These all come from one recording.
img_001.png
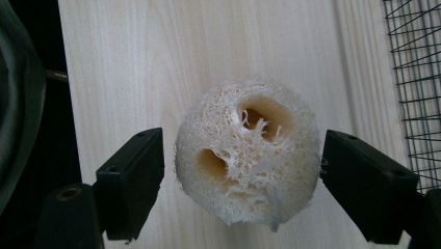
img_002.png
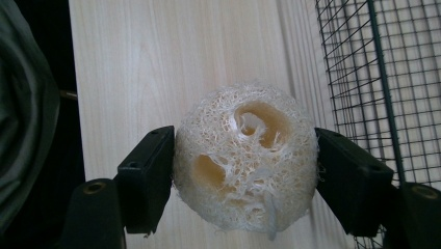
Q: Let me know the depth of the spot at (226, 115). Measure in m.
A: 0.085 meters.
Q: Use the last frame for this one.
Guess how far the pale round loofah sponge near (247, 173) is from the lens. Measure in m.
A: 0.080 meters.
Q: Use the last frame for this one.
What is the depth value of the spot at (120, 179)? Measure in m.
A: 0.067 meters.
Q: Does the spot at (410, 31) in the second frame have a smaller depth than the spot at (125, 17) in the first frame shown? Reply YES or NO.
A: NO.
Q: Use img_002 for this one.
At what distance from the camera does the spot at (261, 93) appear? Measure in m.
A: 0.088 meters.
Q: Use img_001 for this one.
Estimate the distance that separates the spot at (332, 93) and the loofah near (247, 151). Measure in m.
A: 0.117 meters.
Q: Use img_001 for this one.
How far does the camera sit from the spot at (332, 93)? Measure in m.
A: 0.172 meters.
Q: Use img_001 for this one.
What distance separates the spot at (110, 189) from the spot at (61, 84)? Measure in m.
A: 0.277 meters.
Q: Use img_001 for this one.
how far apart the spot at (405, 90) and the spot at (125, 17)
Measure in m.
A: 0.222 meters.
